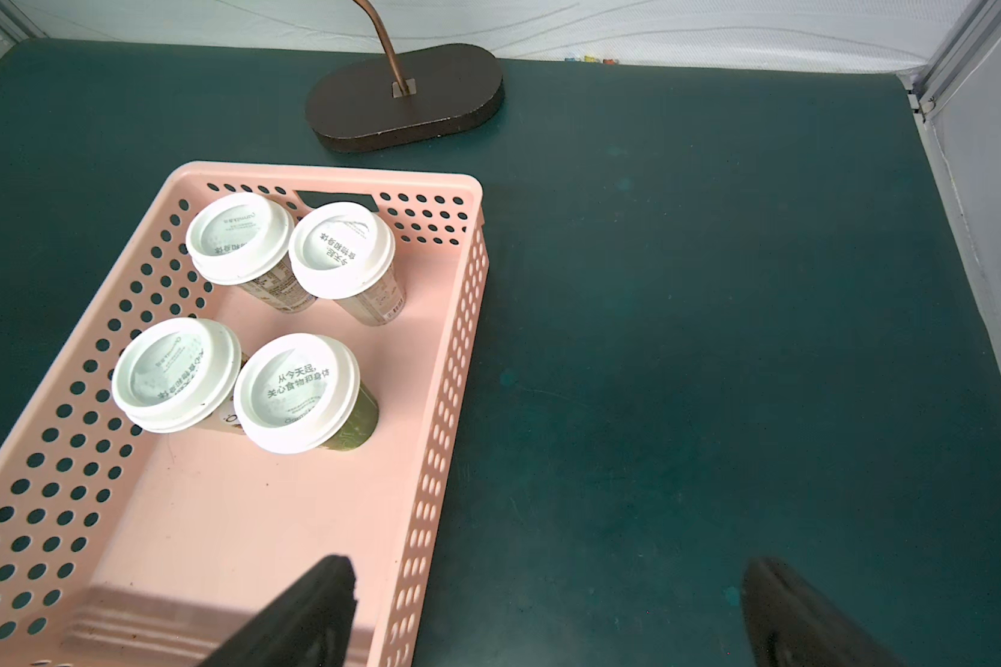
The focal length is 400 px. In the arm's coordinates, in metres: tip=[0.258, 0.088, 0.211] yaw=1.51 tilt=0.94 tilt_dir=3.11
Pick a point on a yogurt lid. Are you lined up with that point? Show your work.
Yogurt lid: pixel (174, 376)
Where the gripper would land, going straight down: (554, 577)
Offset right in the image ~ -0.249 m
Offset up in the image ~ 0.108 m
Image right, in the arm's axes = (cos(yaw), sin(yaw)) = (cos(1.51), sin(1.51)) = (0.061, 0.998)
Image up, in the arm's axes = (-sin(yaw), cos(yaw)) = (-0.998, 0.061)
Move = offset right * image right + offset up * image up = -0.249 * (0.061, 0.998) + 0.108 * (-0.998, 0.061) = (-0.123, -0.242) m
Goal = tip + move = (0.258, 0.088) + (-0.123, -0.242) = (0.135, -0.154) m
Distance to move = sqrt((-0.123)**2 + (-0.242)**2) = 0.271 m
Lined up (within 0.02 m)? 0.271 >= 0.02, so no
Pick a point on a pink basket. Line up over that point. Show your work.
Pink basket: pixel (130, 538)
Where the gripper would land, going straight down: (554, 577)
Offset right in the image ~ -0.307 m
Offset up in the image ~ 0.021 m
Image right, in the arm's axes = (cos(yaw), sin(yaw)) = (cos(1.51), sin(1.51)) = (0.061, 0.998)
Image up, in the arm's axes = (-sin(yaw), cos(yaw)) = (-0.998, 0.061)
Move = offset right * image right + offset up * image up = -0.307 * (0.061, 0.998) + 0.021 * (-0.998, 0.061) = (-0.040, -0.305) m
Goal = tip + move = (0.258, 0.088) + (-0.040, -0.305) = (0.218, -0.217) m
Distance to move = sqrt((-0.040)**2 + (-0.305)**2) = 0.308 m
Lined up before the move (within 0.02 m)? 0.308 >= 0.02, so no
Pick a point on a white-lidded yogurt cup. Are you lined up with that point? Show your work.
White-lidded yogurt cup: pixel (342, 246)
Where the gripper would land, going straight down: (554, 577)
Offset right in the image ~ -0.155 m
Offset up in the image ~ 0.204 m
Image right, in the arm's axes = (cos(yaw), sin(yaw)) = (cos(1.51), sin(1.51)) = (0.061, 0.998)
Image up, in the arm's axes = (-sin(yaw), cos(yaw)) = (-0.998, 0.061)
Move = offset right * image right + offset up * image up = -0.155 * (0.061, 0.998) + 0.204 * (-0.998, 0.061) = (-0.213, -0.142) m
Goal = tip + move = (0.258, 0.088) + (-0.213, -0.142) = (0.045, -0.054) m
Distance to move = sqrt((-0.213)**2 + (-0.142)**2) = 0.256 m
Lined up (within 0.02 m)? 0.256 >= 0.02, so no
